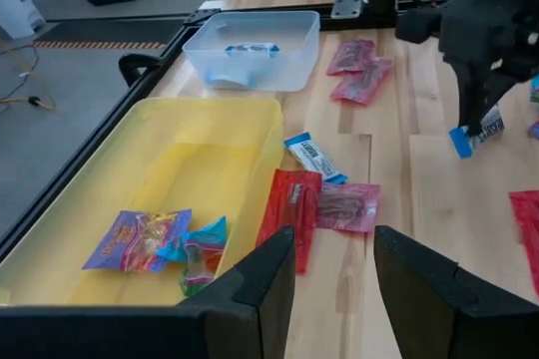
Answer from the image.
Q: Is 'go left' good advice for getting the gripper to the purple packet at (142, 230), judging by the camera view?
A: yes
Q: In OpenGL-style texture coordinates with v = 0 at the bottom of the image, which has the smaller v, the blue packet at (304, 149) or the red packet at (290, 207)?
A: the red packet
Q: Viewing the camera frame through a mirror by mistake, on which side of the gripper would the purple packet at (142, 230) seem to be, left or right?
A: right
